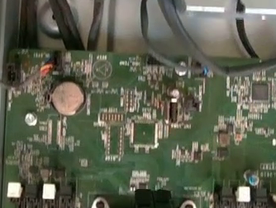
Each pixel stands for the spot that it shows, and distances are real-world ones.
distance from the spot at pixel (x=272, y=66) to the spot at pixel (x=120, y=118):
10 centimetres
measured depth of the spot at pixel (x=143, y=20):
16 centimetres
range to the spot at pixel (x=120, y=118):
21 centimetres
